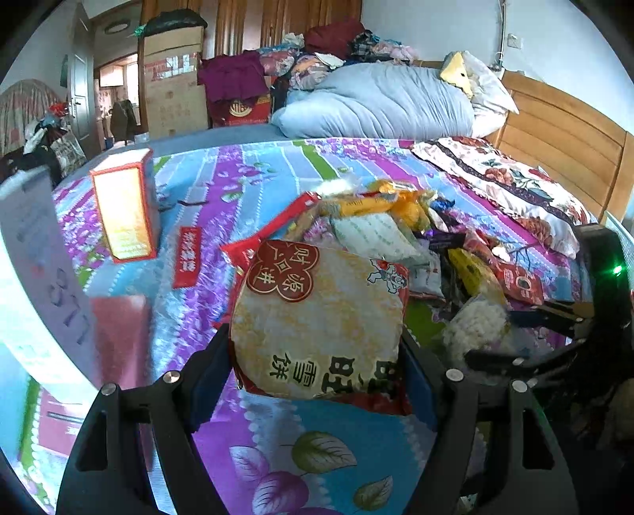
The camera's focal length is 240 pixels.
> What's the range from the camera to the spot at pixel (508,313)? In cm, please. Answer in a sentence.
From the look of it, the spot at pixel (508,313) is 18.3 centimetres from the camera.
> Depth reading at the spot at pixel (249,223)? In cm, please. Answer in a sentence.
From the viewpoint of this photo, the spot at pixel (249,223) is 35.2 centimetres away.
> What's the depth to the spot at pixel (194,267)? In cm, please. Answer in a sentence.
The picture puts the spot at pixel (194,267) at a depth of 26.2 centimetres.
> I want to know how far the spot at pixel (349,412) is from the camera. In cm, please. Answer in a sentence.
In camera coordinates, the spot at pixel (349,412) has a depth of 16.1 centimetres.
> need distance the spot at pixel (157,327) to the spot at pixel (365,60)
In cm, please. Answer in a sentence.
The distance from the spot at pixel (157,327) to the spot at pixel (365,60) is 180.8 centimetres.
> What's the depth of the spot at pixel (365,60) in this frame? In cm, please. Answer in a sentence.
The spot at pixel (365,60) is at a depth of 118.8 centimetres.
